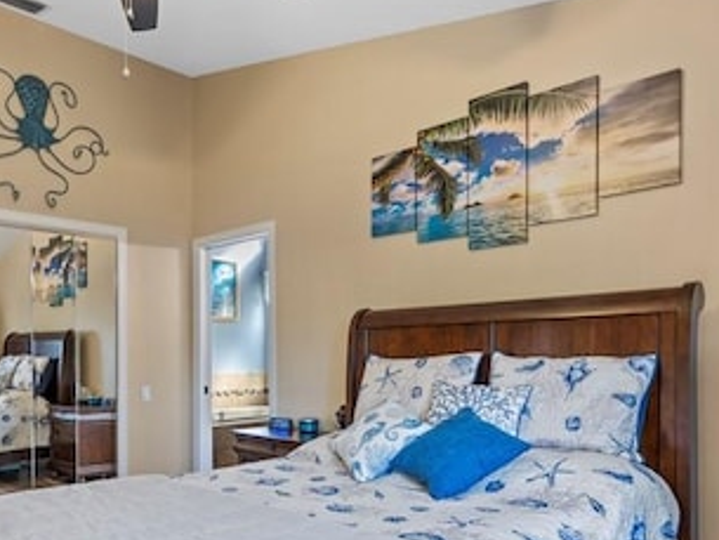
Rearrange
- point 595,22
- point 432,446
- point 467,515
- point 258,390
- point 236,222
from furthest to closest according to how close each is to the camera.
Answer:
point 258,390 > point 236,222 > point 595,22 > point 432,446 > point 467,515

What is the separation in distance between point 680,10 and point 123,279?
367 centimetres

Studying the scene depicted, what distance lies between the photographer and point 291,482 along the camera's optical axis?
2.49 meters

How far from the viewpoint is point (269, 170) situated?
471 cm

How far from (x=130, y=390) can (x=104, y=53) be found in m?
2.42

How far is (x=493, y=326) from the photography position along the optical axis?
3335mm

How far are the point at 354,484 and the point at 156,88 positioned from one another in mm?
3759

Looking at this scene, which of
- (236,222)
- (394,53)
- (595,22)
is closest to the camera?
(595,22)

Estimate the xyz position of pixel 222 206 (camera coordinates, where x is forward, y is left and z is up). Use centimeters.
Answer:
(504, 105, 46)

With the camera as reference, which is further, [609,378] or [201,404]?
[201,404]

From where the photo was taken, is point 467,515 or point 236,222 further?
point 236,222

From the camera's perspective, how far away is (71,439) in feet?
14.8

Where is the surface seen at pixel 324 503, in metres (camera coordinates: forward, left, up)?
(2.17, 0.12, -0.78)

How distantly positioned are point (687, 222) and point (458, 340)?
109cm

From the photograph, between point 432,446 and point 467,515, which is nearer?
point 467,515

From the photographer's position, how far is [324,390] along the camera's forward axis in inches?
165

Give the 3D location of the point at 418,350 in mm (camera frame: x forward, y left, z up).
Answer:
(3579, -293, -436)

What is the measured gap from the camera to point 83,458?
4514mm

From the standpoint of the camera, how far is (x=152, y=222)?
5.04 meters

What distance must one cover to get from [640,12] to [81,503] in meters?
3.09

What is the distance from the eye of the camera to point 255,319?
20.9 feet

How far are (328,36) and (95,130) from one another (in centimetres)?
177

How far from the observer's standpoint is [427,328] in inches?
140
